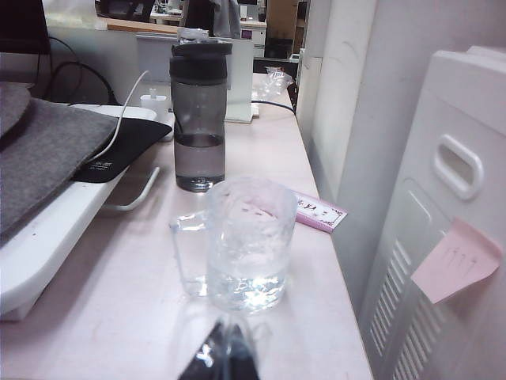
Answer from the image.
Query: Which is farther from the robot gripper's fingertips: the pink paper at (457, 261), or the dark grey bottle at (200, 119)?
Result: The dark grey bottle.
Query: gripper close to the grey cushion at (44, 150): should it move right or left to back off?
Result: Right.
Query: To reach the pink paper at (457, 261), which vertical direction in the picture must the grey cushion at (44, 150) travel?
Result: Down.
